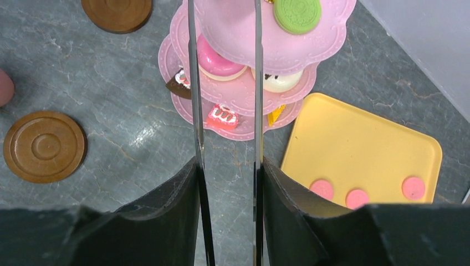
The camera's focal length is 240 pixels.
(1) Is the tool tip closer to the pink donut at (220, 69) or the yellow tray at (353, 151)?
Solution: the pink donut
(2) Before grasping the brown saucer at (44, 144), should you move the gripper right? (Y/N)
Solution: N
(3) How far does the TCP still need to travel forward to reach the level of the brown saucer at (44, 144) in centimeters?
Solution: 13.6 centimetres
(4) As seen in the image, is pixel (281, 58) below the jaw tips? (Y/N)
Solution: N
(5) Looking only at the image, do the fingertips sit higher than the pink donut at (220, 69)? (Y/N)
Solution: N
